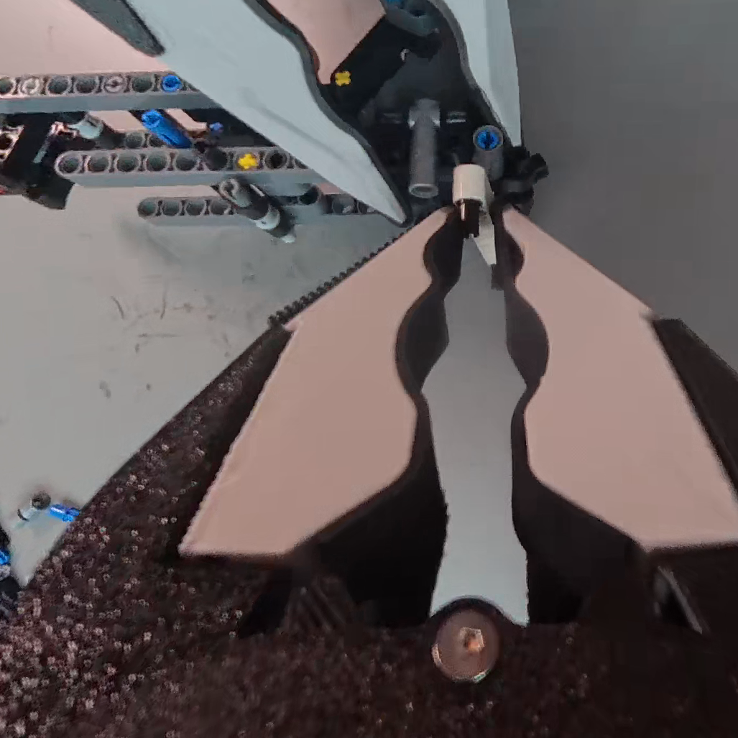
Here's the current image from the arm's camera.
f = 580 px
the grey axle stub @ (424, 158) vs point (333, 19) nearer: the grey axle stub @ (424, 158)
point (4, 586) to the grey axle stub @ (424, 158) dist: 0.276 meters
distance camera to point (481, 568): 0.212 meters
point (636, 49) depth value: 0.160 meters
point (4, 586) depth estimate: 0.312 meters
sensor-to-point (361, 660) distance: 0.057 meters
point (259, 567) observed depth: 0.070 meters
